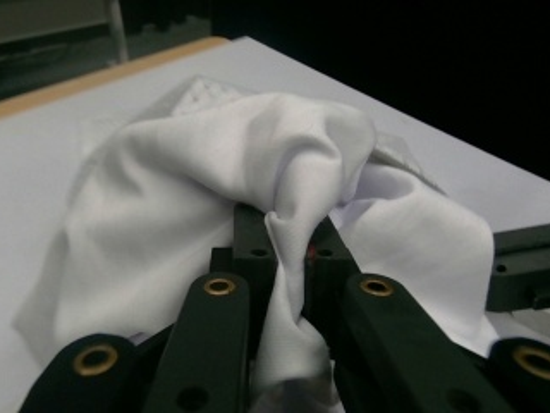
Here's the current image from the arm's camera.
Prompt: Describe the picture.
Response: A dark gripper with brass-coloured rings on its joints pinches a crumpled white cloth above a white tabletop.

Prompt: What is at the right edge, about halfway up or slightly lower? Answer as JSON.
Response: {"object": "dark bar-shaped part with holes"}

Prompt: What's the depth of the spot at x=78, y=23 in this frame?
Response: 144 centimeters

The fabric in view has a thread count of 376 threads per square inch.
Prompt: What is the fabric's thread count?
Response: The fabric's thread count is 376 threads per square inch.

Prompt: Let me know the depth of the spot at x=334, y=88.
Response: 44 centimeters

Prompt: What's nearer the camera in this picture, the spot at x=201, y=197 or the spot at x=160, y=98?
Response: the spot at x=201, y=197

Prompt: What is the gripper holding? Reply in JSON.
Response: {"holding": "white cloth"}

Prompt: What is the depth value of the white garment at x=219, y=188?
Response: 11 centimeters

